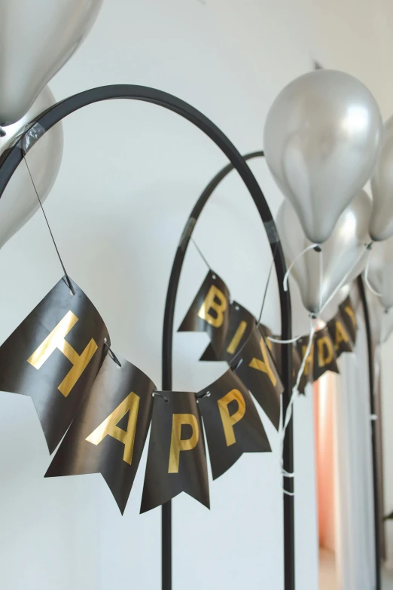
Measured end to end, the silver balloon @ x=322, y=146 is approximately 0.286 metres.
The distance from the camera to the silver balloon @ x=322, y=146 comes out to 1.158 metres.
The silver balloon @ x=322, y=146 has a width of 0.192 metres.
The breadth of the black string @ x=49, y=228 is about 0.002 metres.
